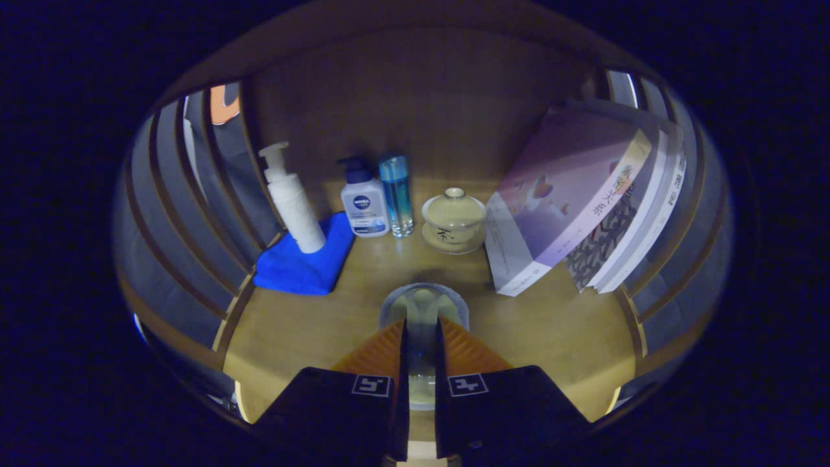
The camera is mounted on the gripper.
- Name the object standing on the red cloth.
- The cloth is blue; a white pump bottle stands on it.
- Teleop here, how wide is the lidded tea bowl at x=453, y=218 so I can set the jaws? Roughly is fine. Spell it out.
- seventy millimetres
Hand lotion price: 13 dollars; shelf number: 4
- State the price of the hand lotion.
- 13 dollars
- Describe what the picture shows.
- A gripper reaches into a wooden shelf space holding several bottles, a blue cloth, a lidded bowl and some leaning books.
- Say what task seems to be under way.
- Handling items on a wooden shelf
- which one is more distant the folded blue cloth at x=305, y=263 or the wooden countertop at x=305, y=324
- the folded blue cloth
